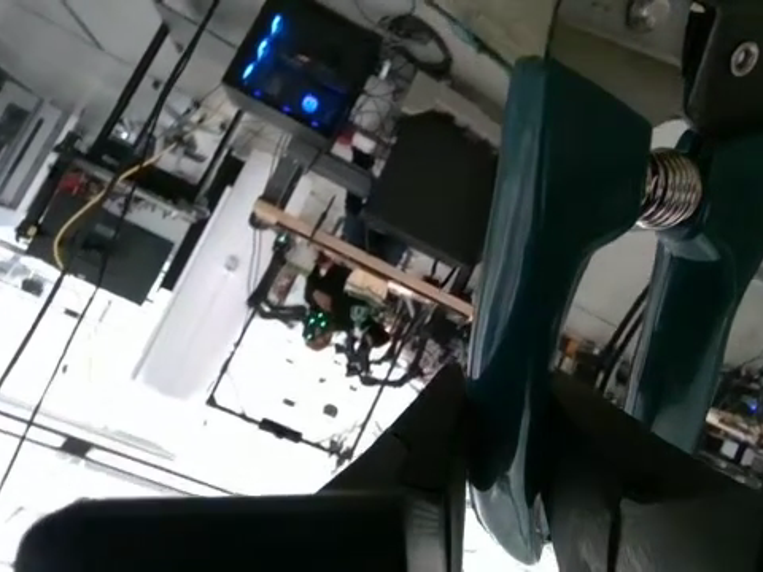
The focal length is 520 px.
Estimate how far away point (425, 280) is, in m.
2.68
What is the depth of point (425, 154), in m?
2.18
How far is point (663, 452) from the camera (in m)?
0.07
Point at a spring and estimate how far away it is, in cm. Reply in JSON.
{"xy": [673, 191], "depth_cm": 8.3}
